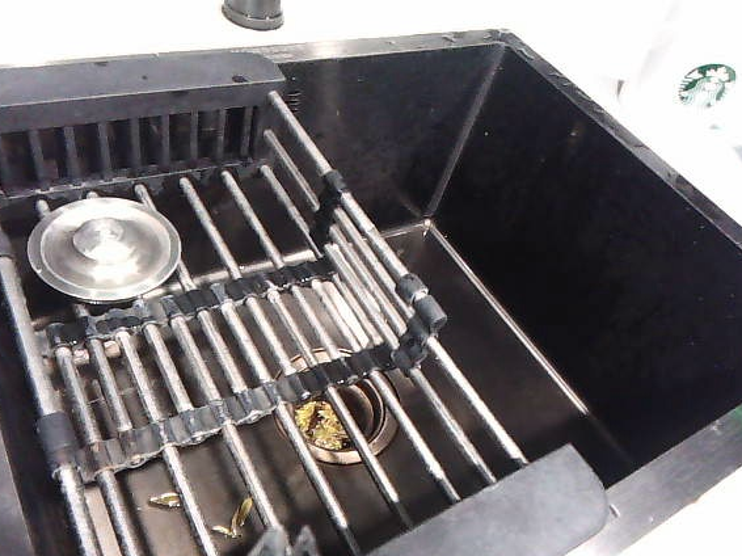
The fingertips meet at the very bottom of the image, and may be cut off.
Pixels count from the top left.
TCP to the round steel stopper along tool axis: 26.8 centimetres
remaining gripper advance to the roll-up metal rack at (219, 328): 25.4 centimetres
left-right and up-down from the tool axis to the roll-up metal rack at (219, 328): left by 7.3 centimetres and down by 10.7 centimetres
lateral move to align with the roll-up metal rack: left by 7.3 centimetres
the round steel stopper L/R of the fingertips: left
